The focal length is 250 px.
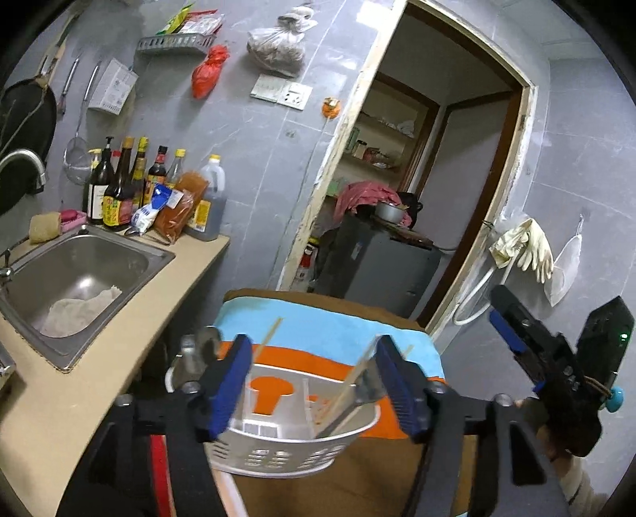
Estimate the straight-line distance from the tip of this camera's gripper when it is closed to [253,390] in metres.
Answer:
0.141

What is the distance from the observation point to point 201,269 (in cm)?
54.4

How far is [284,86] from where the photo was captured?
56.8 cm

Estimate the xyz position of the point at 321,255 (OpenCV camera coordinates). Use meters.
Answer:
(0.058, -0.171, 1.871)

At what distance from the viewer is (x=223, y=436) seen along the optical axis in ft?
0.504

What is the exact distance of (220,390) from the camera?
8.0 cm

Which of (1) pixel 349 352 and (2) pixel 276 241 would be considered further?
(2) pixel 276 241

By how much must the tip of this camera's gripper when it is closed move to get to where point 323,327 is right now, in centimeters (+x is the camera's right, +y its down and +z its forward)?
(1.9, 6.6, 36.2)

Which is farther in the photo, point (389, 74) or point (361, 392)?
point (389, 74)

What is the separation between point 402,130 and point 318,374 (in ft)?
6.850

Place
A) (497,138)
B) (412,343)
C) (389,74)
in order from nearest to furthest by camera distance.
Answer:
(412,343) < (497,138) < (389,74)

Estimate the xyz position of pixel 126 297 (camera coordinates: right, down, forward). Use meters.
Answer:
(-0.341, 0.036, 0.349)

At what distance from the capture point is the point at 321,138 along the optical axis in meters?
0.662

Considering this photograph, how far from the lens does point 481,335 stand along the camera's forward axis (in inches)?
33.85

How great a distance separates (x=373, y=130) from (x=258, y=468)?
2.257 meters

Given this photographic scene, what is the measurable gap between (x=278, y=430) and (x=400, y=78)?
2368 millimetres

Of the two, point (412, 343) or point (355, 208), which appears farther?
point (355, 208)

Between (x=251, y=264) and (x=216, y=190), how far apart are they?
0.949 ft

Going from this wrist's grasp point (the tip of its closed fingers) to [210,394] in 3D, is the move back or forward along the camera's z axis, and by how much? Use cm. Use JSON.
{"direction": "back", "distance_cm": 5.4}

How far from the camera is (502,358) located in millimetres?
708

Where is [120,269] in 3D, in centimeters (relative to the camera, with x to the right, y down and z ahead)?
(-51.3, -2.0, 49.9)

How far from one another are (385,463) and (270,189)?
2.446ft

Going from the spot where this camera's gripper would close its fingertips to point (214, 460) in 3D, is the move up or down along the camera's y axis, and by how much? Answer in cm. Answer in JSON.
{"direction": "down", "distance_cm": 15.3}

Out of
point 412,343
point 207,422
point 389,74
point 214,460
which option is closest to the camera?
point 207,422

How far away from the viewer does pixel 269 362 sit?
0.364m

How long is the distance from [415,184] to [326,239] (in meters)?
0.916

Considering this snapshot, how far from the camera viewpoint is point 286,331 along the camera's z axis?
43.9 cm
